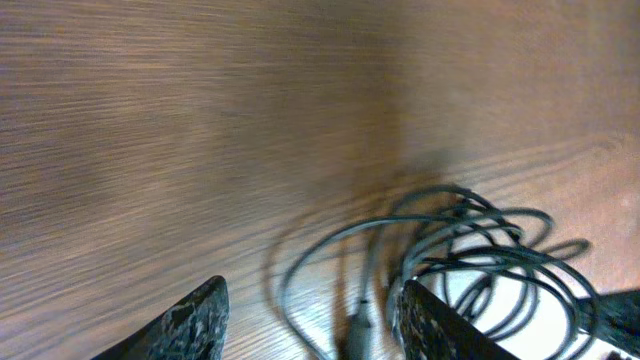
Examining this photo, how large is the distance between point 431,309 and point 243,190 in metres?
0.091

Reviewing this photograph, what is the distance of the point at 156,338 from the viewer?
60 mm

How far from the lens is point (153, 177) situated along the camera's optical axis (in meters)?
0.119

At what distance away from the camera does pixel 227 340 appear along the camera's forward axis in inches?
5.54

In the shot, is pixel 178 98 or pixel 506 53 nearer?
pixel 178 98

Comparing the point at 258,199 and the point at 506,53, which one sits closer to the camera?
the point at 258,199

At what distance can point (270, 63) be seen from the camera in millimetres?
141

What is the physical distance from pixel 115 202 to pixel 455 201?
0.199m

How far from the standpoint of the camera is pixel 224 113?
132 millimetres

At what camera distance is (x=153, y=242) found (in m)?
0.121

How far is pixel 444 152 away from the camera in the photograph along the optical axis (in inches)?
8.37

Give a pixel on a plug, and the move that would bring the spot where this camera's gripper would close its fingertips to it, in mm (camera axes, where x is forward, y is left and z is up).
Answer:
[361, 327], offset (87, -24, -49)

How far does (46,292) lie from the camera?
0.344ft

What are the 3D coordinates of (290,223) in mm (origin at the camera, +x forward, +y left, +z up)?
(153, 14, -20)

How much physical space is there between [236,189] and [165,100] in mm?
44

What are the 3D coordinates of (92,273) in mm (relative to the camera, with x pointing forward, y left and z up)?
(111, 79, -32)

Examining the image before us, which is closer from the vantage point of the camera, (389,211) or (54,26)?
(54,26)

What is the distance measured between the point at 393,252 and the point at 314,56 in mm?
119
